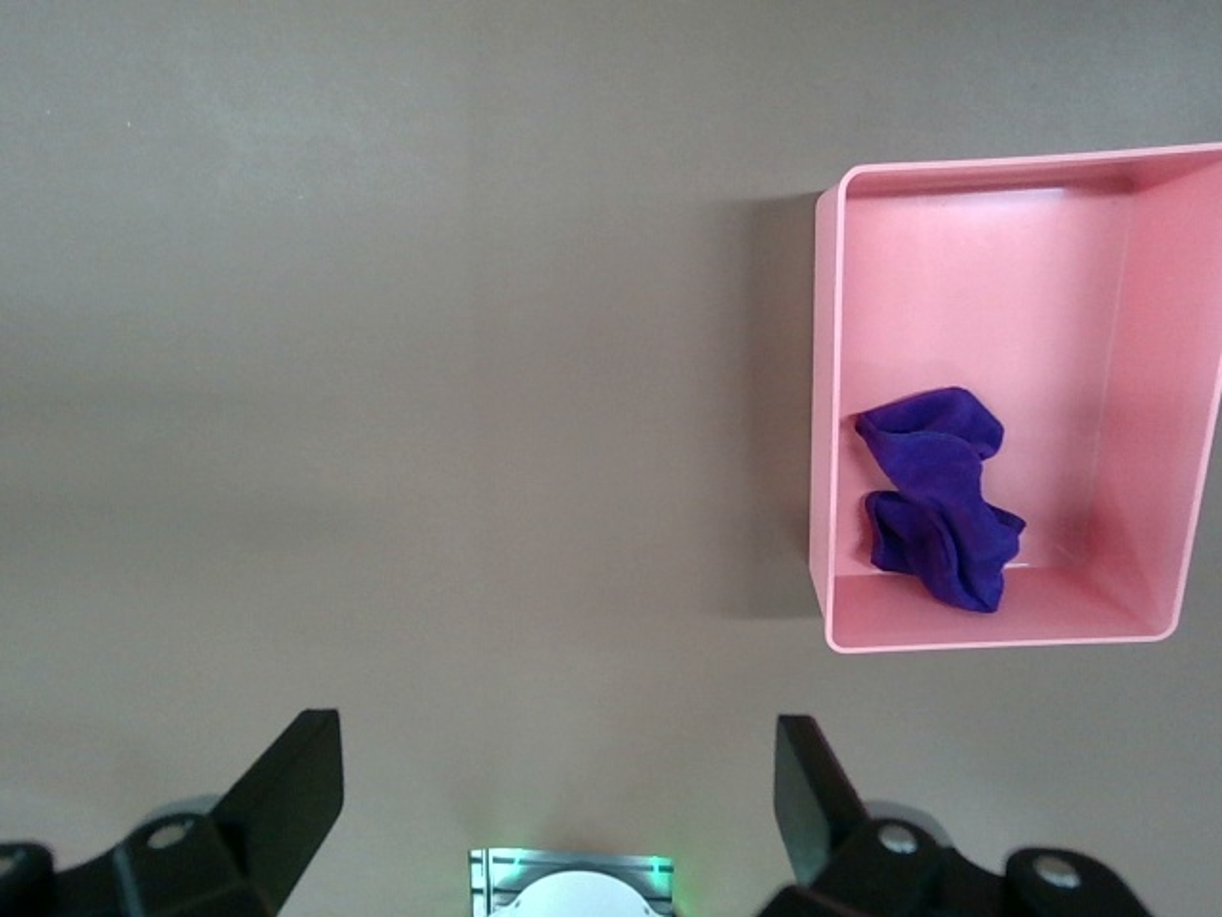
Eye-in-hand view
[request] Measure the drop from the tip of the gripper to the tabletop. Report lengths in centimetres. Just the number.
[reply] 42.0
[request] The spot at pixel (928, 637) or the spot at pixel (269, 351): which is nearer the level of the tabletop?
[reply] spot at pixel (269, 351)
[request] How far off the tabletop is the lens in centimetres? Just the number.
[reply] 55.8
